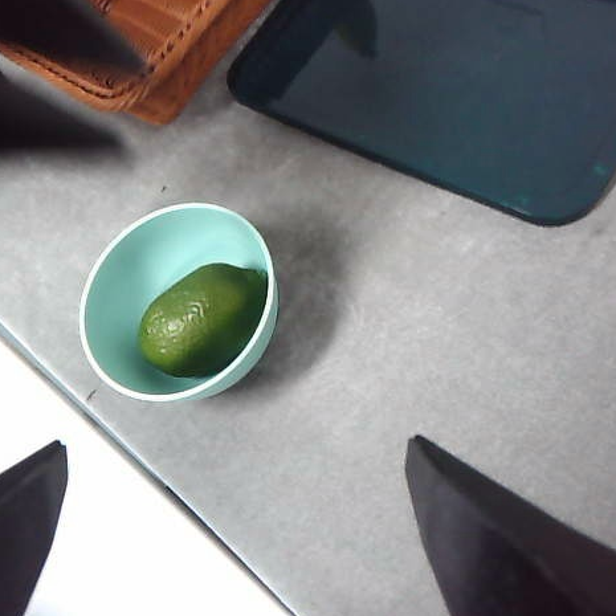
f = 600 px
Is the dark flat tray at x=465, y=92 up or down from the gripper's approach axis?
To aim directly at the dark flat tray at x=465, y=92, the end effector must shift, in its own frame, up.
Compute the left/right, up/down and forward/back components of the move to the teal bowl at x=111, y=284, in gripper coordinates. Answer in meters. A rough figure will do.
The fingertips will meet the teal bowl at x=111, y=284 after a gripper-frame move of 0.08 m left, 0.04 m down and 0.24 m forward.
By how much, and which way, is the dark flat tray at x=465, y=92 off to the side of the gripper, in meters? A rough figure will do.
The lateral shift required before the jaws line up with the dark flat tray at x=465, y=92 is 0.14 m right.
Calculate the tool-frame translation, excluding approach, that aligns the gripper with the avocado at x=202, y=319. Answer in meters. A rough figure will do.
Aligning the claw with the avocado at x=202, y=319 in gripper coordinates takes 0.02 m left and 0.05 m down.
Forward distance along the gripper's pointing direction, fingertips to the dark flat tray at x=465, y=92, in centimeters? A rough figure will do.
In the pointing direction, the distance still to close between the jaws and the dark flat tray at x=465, y=92 is 29 cm.
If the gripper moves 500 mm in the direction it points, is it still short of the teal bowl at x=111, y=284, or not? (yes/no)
no
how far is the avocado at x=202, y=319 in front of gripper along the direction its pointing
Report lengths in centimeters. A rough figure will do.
Measured along the approach axis, the fingertips are short of the avocado at x=202, y=319 by 20 cm.
